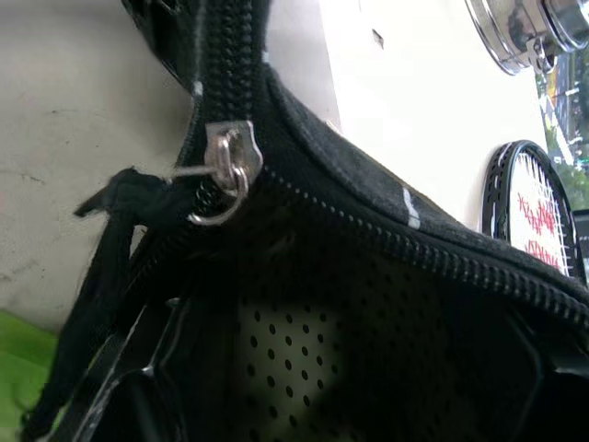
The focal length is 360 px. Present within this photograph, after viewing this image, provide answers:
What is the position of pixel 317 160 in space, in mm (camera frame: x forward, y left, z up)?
(58, -5, 10)

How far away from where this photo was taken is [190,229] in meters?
0.062

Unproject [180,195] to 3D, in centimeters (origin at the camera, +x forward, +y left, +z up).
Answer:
(6.0, 1.8, 0.4)

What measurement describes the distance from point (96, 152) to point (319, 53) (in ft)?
0.400

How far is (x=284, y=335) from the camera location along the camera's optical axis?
0.103 m

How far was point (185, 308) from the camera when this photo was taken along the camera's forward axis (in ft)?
0.203

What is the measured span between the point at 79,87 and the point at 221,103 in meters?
0.074

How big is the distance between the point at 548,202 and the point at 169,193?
408mm

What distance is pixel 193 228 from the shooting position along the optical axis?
6.2 cm

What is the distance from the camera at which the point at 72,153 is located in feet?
0.340

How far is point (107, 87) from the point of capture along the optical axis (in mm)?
111

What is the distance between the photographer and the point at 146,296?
64mm

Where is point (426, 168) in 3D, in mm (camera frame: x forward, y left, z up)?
(238, -90, 35)

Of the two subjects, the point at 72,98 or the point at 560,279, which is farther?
the point at 72,98

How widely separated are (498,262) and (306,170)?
1.35 inches

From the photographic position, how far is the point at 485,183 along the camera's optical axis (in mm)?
296

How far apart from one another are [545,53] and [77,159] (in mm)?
429

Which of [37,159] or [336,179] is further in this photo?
[37,159]

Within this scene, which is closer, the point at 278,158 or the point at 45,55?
the point at 278,158

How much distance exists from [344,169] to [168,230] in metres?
0.031

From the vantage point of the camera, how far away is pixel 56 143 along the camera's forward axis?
10.2 cm
